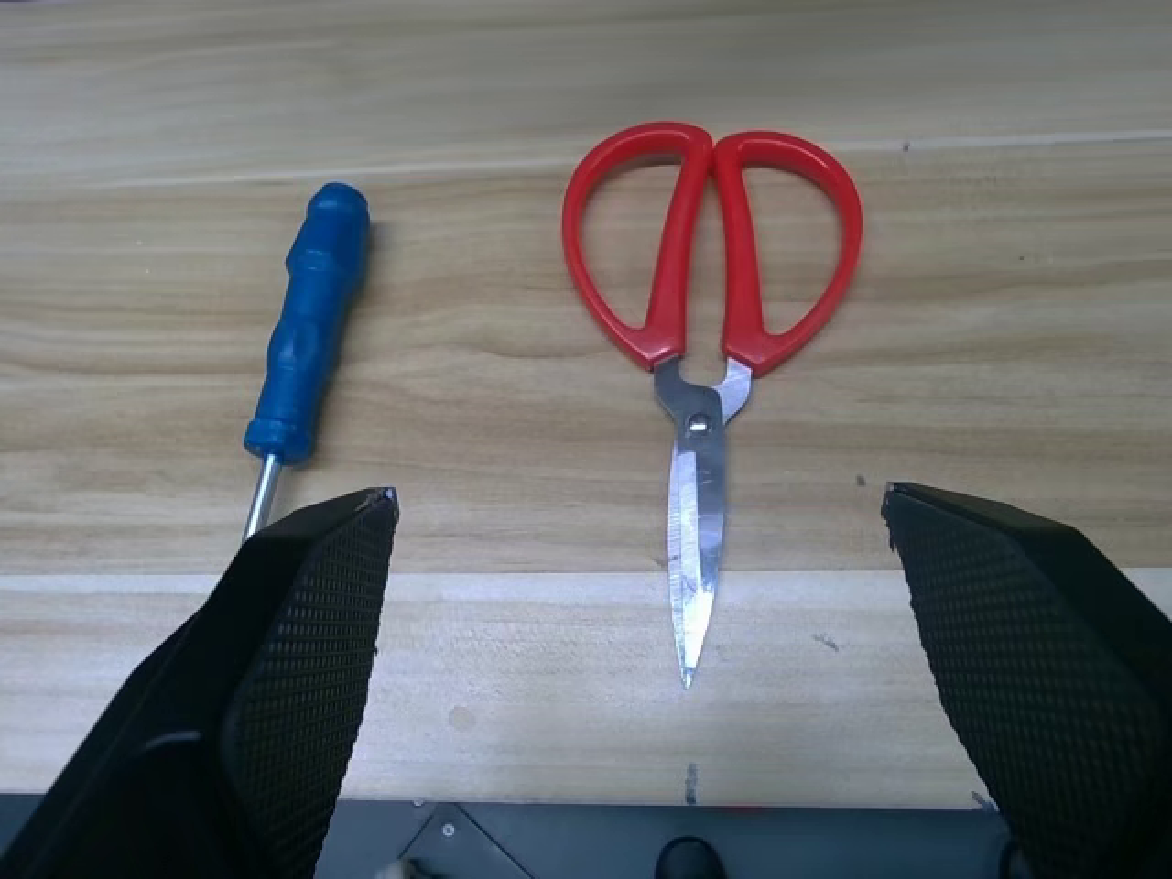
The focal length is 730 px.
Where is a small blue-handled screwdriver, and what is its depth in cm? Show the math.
Position in the image: (314, 321)
Edge pixels: (267, 353), (330, 372)
Span in the image = sqrt((330 - 267)**2 + (372 - 353)**2) = 66 px
Real span ~ 1.7 cm
Depth = focal length * real span / span in the image = 730 * 1.7 / 66 = 18.8 cm
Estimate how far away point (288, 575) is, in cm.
7.0
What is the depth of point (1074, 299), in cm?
21.5
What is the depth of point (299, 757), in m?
0.07
